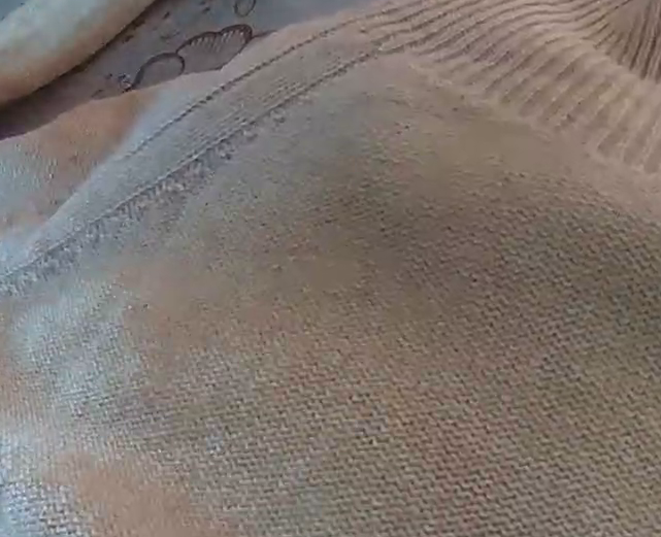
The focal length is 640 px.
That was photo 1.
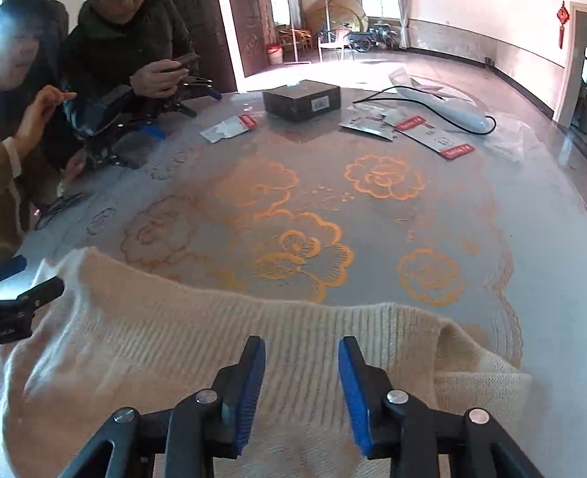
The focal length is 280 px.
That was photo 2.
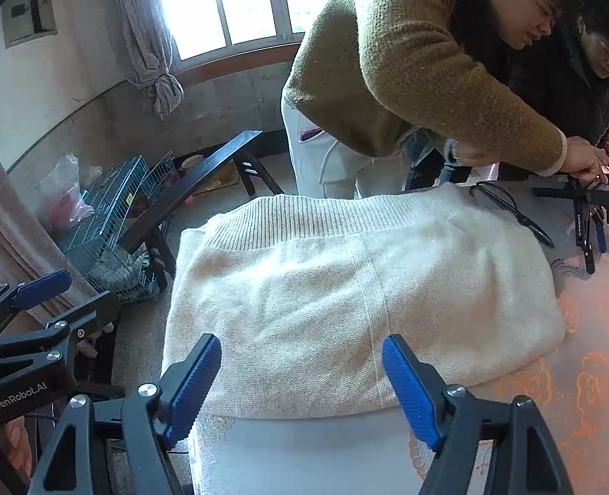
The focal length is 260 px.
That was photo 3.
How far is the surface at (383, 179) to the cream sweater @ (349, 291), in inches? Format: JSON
{"result_in": 21.9}
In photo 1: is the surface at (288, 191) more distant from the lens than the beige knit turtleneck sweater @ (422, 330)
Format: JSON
{"result": true}
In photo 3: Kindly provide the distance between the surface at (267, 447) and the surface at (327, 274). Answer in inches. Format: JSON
{"result_in": 7.0}
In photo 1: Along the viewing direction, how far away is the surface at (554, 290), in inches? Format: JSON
{"result_in": 4.8}
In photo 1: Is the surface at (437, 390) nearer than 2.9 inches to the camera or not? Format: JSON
{"result": false}
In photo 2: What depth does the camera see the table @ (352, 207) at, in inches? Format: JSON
{"result_in": 11.1}
